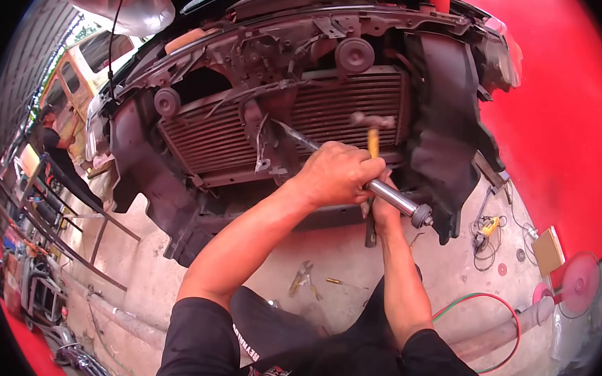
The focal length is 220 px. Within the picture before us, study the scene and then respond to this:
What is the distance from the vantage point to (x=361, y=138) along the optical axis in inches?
20.49

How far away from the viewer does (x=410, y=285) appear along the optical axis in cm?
35.8

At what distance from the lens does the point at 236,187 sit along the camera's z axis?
2.780 ft

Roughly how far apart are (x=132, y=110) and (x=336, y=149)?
18.42 inches

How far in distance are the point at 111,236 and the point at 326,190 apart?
2.32 m

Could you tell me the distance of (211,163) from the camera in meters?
0.58

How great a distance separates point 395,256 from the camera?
384 mm

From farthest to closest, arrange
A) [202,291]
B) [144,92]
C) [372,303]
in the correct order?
[372,303] > [144,92] > [202,291]

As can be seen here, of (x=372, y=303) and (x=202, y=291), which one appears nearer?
(x=202, y=291)

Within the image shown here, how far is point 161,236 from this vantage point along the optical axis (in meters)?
1.43

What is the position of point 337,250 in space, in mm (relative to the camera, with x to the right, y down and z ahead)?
(196, 340, 1124)

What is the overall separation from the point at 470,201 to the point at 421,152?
42.02 inches

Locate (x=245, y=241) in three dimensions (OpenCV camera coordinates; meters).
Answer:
(-0.078, 0.074, 0.286)

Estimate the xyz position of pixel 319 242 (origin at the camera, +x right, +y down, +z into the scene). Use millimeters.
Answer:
(103, 309, 1188)

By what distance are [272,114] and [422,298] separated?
0.50m

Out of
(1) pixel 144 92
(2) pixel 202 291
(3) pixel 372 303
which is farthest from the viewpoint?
(3) pixel 372 303

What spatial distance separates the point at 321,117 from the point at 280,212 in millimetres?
273

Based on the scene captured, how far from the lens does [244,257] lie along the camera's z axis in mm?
284

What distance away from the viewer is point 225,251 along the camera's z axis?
27.7cm

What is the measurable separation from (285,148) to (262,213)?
24.9 cm

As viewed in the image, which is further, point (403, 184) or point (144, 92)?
point (403, 184)

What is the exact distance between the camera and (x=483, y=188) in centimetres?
109.5

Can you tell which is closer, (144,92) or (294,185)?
(294,185)
